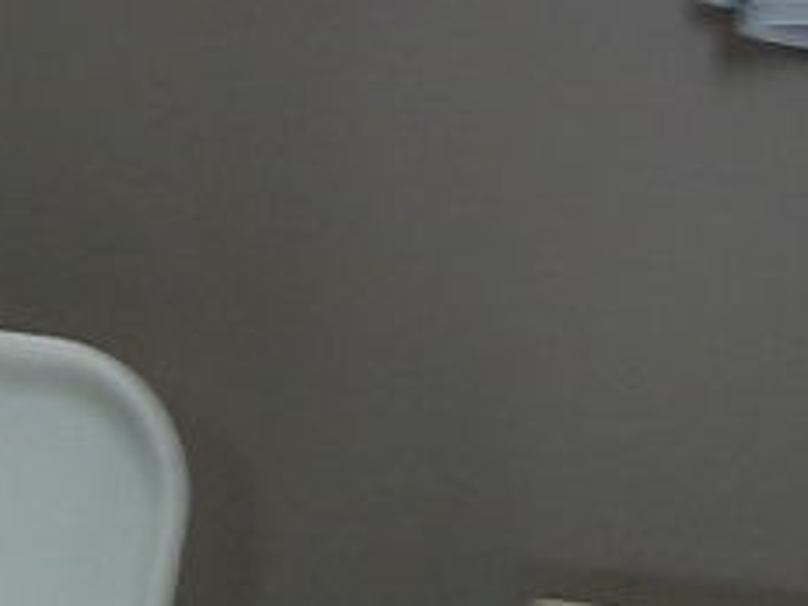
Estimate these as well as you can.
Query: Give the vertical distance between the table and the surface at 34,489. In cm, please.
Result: About 0.0 cm.
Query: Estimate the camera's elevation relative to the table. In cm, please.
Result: About 35.4 cm.
